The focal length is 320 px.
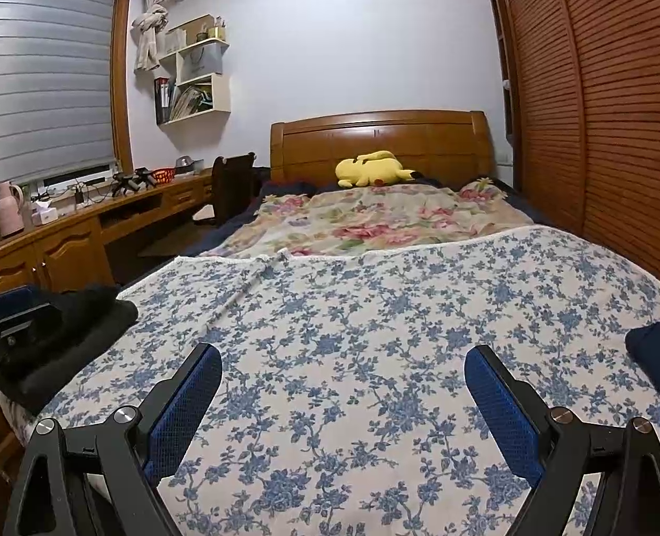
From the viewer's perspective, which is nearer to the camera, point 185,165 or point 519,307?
point 519,307

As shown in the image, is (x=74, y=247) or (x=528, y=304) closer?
(x=528, y=304)

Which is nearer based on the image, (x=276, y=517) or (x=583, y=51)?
(x=276, y=517)

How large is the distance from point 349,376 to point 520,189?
1.526 m

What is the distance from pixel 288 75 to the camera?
184.6cm

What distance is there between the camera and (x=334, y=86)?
1.822 metres

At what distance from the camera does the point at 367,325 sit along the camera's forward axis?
0.419m

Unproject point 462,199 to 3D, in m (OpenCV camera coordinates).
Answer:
(0.563, -0.293, 1.291)

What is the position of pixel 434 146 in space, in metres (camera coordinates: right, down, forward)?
(0.599, -0.701, 1.713)

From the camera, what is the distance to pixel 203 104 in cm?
184.9

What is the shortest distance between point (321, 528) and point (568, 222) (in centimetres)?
122.6

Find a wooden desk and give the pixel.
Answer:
(57, 237)

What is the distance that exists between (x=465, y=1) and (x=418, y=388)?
7.502ft

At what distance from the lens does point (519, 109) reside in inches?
50.79

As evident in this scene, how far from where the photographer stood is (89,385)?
0.283m

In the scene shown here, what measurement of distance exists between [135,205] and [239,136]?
89.5 cm

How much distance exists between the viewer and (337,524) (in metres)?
0.155

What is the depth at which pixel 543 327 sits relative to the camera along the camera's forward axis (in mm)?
339
